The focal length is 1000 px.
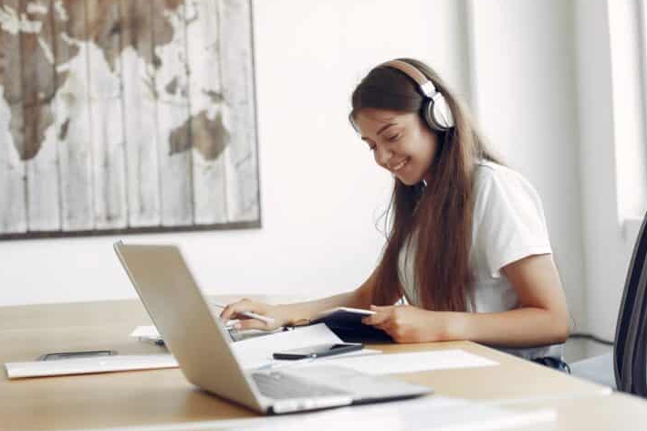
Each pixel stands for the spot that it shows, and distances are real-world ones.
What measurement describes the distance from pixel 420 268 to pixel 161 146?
91.0 inches

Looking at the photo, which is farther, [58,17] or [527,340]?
[58,17]

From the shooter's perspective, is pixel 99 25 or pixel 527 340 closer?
pixel 527 340

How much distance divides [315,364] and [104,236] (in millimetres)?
2833

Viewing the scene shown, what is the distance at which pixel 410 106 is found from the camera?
200 centimetres

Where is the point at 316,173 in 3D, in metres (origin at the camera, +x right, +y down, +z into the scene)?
(-0.03, -0.18, 4.18)

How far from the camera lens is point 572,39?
4.28 metres

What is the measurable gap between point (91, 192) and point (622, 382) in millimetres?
2706

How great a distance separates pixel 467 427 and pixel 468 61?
355 centimetres

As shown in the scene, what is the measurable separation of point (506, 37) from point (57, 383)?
10.7 ft

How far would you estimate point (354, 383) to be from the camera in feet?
3.60

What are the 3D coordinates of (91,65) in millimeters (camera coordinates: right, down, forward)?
(-922, -597, 3995)

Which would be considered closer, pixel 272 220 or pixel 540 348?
pixel 540 348

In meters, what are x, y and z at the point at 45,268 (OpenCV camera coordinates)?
(-1.11, 0.21, 3.99)

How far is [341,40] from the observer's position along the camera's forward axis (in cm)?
421

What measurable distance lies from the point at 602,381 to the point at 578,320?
2392mm

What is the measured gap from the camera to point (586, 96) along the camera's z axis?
4.17 metres

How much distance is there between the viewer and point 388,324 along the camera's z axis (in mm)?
1566

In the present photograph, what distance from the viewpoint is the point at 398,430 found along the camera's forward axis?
2.90 feet

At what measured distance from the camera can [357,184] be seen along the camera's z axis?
166 inches

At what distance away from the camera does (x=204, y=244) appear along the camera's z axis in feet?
13.4

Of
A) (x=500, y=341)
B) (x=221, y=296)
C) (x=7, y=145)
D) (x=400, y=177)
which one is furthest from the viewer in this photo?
(x=7, y=145)

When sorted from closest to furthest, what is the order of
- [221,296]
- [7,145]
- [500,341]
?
[500,341], [221,296], [7,145]
